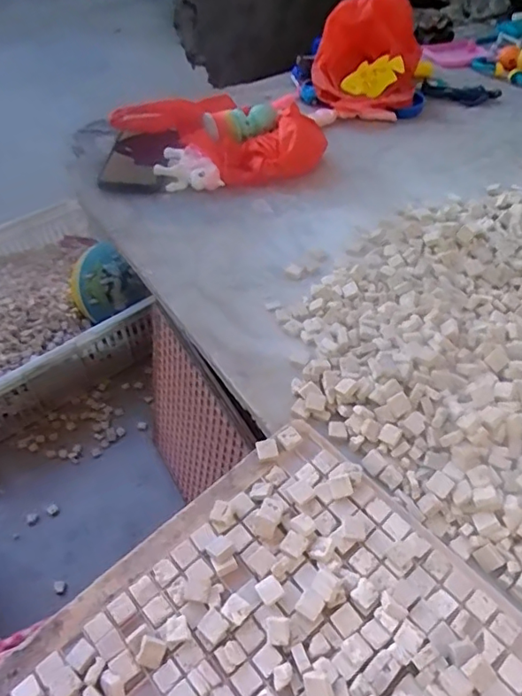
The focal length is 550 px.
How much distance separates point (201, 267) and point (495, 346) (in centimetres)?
31.1

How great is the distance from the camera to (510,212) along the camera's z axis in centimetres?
63.2

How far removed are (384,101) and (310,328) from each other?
0.48m

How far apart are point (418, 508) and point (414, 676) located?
0.12 meters

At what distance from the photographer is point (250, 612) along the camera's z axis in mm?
361

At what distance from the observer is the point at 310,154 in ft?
2.29

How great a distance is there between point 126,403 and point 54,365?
0.17 metres

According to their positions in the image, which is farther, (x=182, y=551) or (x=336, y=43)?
(x=336, y=43)

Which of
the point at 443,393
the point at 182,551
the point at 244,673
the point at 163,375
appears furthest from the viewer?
the point at 163,375

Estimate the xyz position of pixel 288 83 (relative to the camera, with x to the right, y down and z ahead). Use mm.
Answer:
(45, -425, 880)

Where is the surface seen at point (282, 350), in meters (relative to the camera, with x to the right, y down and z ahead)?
(0.020, 0.002, 0.516)

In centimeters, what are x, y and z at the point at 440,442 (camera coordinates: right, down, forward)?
(13.7, 7.2, 41.9)

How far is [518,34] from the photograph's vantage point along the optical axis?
986mm

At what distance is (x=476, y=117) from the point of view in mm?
826

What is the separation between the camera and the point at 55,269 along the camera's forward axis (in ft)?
3.78

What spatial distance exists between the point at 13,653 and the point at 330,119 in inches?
29.17

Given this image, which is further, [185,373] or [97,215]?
[185,373]

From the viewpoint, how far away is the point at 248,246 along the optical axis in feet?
2.06

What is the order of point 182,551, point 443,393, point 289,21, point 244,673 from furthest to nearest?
point 289,21, point 443,393, point 182,551, point 244,673

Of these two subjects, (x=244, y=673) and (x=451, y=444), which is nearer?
(x=244, y=673)

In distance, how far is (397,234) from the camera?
1.959ft

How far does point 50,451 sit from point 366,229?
70.6cm

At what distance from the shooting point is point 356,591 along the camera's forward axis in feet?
1.18
